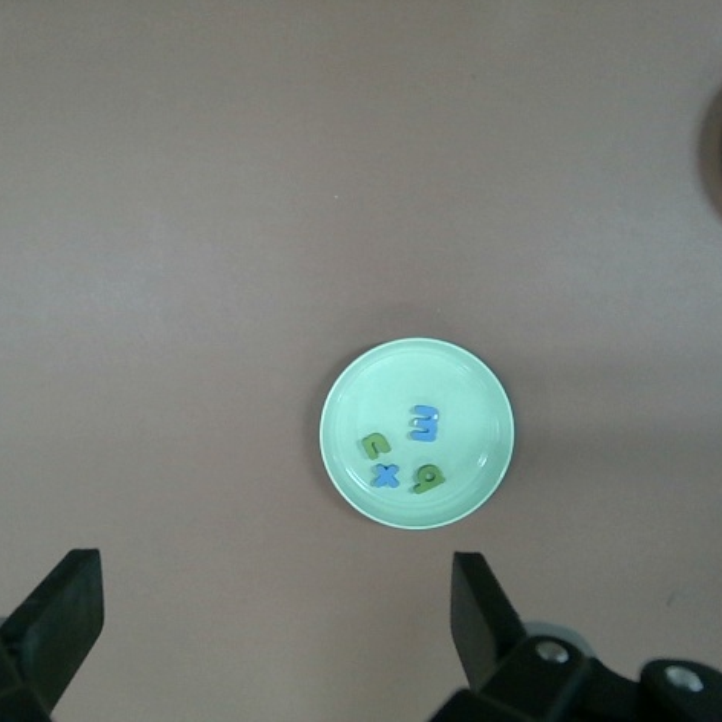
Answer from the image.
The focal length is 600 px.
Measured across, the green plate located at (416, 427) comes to 20cm.
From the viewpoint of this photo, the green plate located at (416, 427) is 63cm away.
